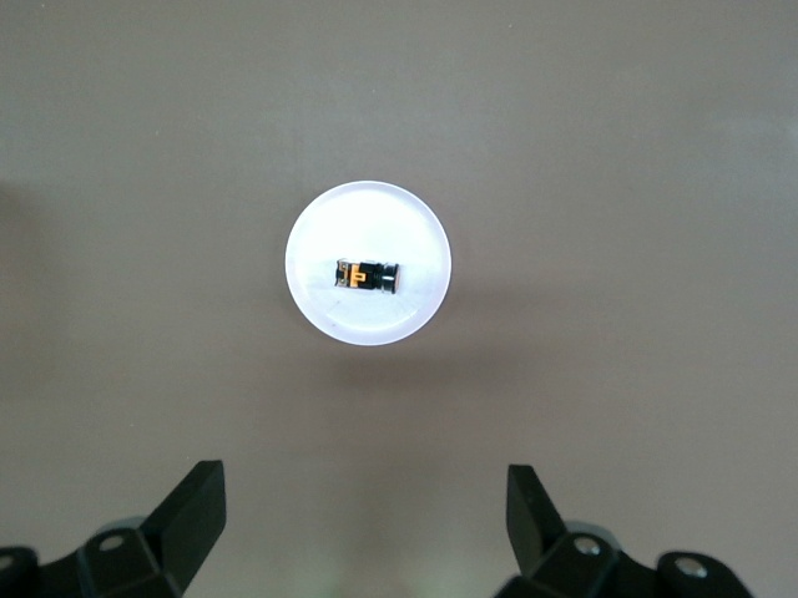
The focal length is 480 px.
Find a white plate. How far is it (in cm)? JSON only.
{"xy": [364, 221], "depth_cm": 54.3}
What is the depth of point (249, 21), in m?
0.504
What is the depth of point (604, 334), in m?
0.577
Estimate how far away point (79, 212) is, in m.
0.539
